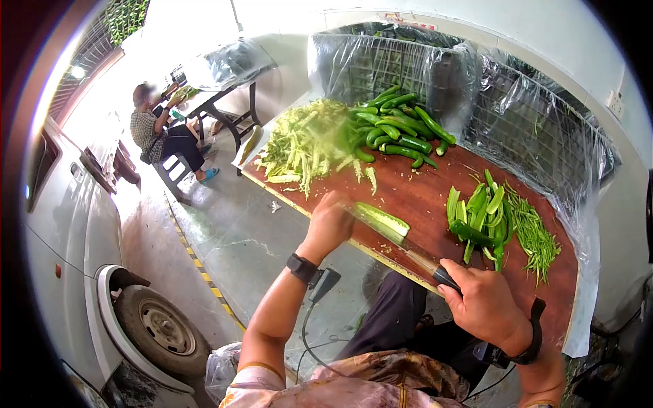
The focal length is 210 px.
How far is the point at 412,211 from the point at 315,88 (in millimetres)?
525

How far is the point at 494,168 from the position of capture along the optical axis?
18.03 inches

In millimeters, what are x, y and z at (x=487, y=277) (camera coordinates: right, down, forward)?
(156, 68, 183)

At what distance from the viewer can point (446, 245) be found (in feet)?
1.231

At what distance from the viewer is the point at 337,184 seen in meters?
0.472

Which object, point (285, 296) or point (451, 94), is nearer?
point (285, 296)

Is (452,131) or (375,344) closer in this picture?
(375,344)

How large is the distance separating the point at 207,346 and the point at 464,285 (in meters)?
1.305

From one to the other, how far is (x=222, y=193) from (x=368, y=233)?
1.480m

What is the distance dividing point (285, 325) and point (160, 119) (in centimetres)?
168.7

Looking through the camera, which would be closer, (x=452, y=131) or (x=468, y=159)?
(x=468, y=159)

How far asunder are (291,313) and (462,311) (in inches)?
10.53

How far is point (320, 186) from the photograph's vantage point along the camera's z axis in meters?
0.474

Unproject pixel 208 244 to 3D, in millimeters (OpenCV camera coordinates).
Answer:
(-951, 201, 1223)

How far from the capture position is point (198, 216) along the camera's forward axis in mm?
1350

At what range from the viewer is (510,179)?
0.438 metres

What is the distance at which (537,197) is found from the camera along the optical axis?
405 mm

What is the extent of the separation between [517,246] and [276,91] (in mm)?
1771

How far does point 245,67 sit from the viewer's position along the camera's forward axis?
3.075 feet

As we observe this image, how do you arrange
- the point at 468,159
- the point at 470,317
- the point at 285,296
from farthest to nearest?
the point at 468,159
the point at 285,296
the point at 470,317

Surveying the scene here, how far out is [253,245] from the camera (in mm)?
1220

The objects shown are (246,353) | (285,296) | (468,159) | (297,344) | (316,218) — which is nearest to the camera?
(246,353)

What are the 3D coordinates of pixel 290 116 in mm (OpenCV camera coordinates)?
(-156, -282, 531)
